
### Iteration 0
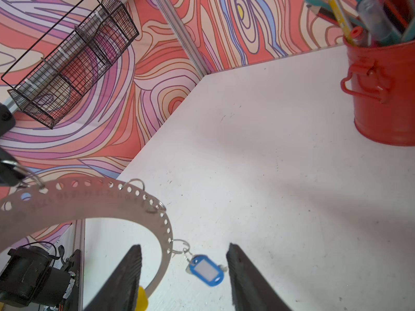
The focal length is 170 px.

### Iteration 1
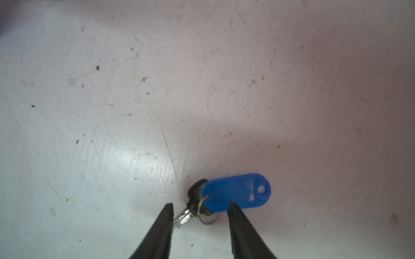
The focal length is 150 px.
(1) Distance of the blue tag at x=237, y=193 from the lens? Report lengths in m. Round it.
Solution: 0.10
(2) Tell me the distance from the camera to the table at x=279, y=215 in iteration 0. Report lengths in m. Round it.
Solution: 0.24
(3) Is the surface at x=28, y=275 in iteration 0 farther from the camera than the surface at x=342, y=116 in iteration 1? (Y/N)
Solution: Y
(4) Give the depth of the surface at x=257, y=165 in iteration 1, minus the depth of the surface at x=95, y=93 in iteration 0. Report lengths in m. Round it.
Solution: -0.46
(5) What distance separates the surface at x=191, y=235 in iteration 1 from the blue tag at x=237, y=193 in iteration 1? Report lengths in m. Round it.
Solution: 0.05
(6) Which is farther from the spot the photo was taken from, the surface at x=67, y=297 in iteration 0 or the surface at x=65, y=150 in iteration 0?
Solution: surface at x=65, y=150 in iteration 0
